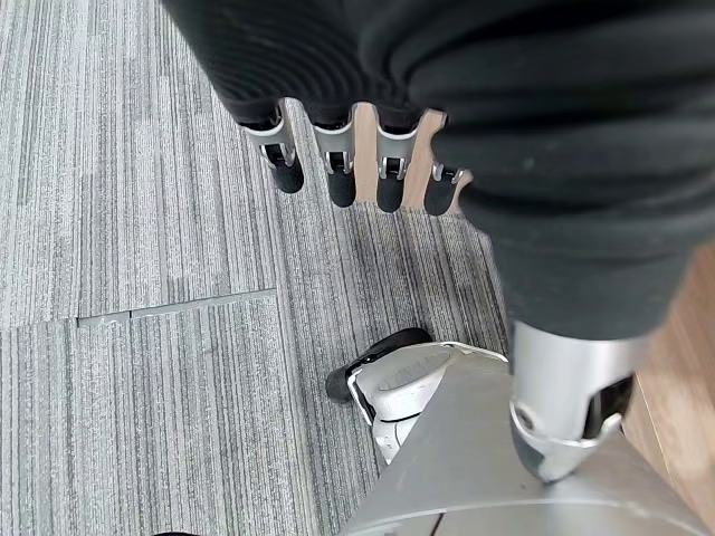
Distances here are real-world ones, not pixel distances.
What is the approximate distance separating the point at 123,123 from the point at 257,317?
0.45 meters

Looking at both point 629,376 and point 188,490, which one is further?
point 188,490

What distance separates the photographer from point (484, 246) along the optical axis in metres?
0.60

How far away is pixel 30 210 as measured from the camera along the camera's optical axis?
602 mm

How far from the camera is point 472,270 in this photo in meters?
0.59

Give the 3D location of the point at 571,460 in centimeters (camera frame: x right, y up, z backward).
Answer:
(4.9, -4.1, -8.1)

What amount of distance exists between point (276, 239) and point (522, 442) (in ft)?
1.84

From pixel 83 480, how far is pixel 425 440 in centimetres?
60.4

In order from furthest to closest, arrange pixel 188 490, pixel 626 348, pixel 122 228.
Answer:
pixel 122 228 → pixel 188 490 → pixel 626 348

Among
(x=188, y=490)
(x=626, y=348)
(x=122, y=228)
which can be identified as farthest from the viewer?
(x=122, y=228)

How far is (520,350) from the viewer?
71 mm

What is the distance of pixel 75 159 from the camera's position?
0.63 metres

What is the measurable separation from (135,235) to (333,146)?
57.5 cm

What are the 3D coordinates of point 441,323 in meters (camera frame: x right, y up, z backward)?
(0.130, -0.061, -0.573)

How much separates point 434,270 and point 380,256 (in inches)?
3.75

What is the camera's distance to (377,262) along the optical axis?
1.949ft

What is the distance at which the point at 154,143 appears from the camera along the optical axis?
25.04 inches

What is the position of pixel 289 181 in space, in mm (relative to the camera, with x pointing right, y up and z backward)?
(-38, 54, -177)

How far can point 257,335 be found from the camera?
562 mm

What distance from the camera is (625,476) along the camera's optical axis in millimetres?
93

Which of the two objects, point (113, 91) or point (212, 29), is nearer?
point (212, 29)

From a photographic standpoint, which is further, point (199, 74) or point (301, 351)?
point (199, 74)

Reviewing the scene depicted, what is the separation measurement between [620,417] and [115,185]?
762 mm
